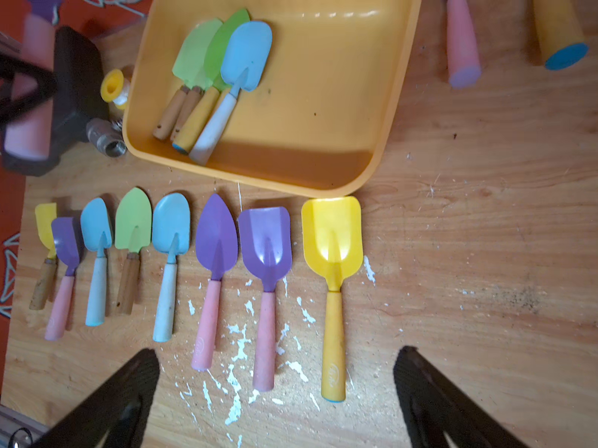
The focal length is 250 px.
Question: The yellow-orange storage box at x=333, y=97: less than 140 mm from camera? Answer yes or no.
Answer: No

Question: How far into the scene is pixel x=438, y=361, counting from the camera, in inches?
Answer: 10.7 in

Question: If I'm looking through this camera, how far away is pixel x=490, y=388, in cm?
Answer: 26.0 cm

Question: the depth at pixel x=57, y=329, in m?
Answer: 0.411 m

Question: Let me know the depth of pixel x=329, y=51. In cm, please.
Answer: 33.1 cm

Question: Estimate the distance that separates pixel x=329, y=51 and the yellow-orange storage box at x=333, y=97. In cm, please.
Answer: 6.0 cm

